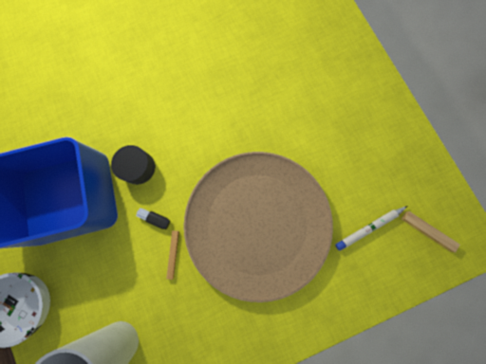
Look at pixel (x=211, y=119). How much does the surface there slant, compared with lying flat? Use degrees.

0

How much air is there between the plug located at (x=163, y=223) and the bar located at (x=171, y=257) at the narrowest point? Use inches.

0.3

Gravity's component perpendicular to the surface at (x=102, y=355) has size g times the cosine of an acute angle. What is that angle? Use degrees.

84

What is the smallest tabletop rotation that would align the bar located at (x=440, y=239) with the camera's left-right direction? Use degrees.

36

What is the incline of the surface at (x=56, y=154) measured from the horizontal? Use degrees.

90

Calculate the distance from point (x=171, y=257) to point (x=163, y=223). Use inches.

1.8

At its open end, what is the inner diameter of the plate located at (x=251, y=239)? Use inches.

7.5

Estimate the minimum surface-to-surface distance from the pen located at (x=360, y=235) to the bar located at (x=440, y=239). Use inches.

0.2

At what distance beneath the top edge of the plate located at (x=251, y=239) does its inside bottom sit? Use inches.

0.5

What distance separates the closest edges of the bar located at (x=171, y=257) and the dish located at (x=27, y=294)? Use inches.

5.9

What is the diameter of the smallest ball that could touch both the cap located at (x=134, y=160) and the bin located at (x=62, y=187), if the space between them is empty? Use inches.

0.6

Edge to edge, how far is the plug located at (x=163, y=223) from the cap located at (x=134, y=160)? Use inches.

1.4

